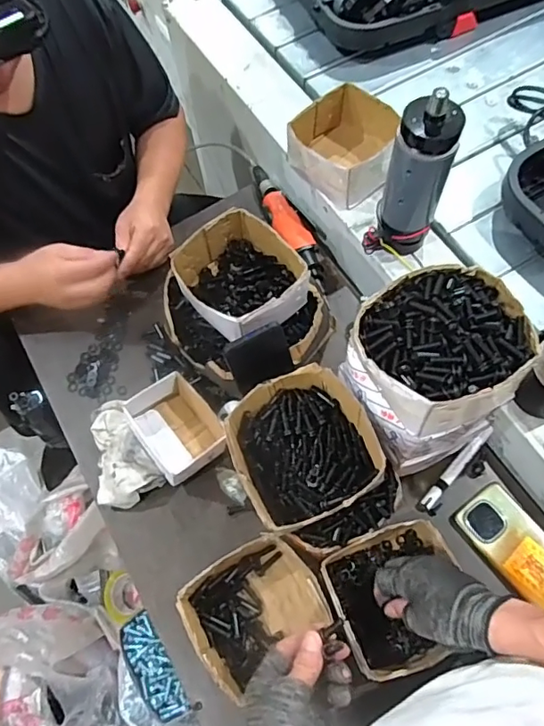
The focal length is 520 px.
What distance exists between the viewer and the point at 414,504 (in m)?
0.674

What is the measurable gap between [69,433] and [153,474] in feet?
0.532

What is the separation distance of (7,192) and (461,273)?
70.7cm

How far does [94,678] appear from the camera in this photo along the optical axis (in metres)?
1.067

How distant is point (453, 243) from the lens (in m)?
0.762

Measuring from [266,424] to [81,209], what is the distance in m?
0.538

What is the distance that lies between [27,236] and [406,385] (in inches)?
28.26

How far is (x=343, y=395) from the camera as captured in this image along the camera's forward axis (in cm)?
59.1

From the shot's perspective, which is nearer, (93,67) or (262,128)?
(93,67)

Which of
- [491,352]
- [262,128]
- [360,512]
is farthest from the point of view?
[262,128]

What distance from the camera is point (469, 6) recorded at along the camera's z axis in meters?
0.889

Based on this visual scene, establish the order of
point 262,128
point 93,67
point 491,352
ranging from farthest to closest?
1. point 262,128
2. point 93,67
3. point 491,352

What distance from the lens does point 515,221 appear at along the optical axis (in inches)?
29.65

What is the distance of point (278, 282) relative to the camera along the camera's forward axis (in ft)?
2.383

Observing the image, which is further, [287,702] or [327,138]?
[327,138]

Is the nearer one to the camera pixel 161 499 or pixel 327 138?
pixel 161 499

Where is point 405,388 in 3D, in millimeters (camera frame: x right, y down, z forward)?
(123, 23, 482)

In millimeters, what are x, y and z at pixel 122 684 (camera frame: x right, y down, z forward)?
(-267, 574, 931)

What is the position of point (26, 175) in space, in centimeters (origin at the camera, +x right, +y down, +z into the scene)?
(-38.9, -29.7, 82.5)

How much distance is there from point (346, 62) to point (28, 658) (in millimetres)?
1260

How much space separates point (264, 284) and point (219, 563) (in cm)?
36.6

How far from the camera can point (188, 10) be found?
1.009m

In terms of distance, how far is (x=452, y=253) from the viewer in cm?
75.0
